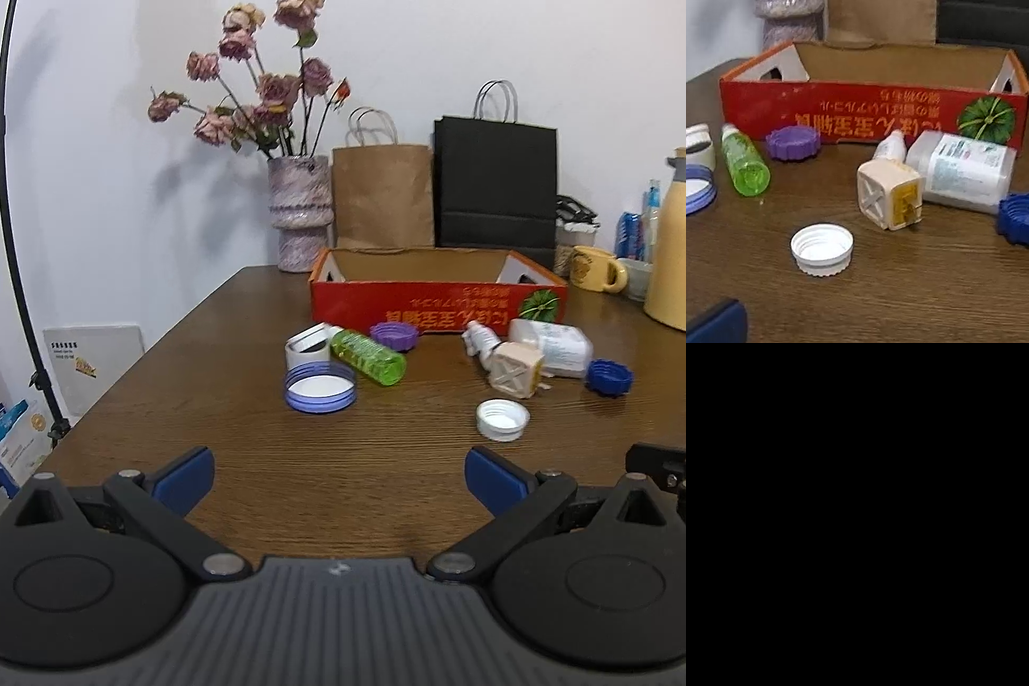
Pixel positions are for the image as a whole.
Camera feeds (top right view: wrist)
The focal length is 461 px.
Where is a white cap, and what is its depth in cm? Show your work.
Position in the image: (823, 247)
Endpoints: (791, 250), (853, 250)
Apparent span = 853 − 791 = 62 px
True span ≈ 4.1 cm
Depth = focal length × true span / apparent span = 461 × 4.1 / 62 = 30.5 cm
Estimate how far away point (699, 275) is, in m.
0.292
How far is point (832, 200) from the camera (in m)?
0.383
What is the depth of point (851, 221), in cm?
35.5
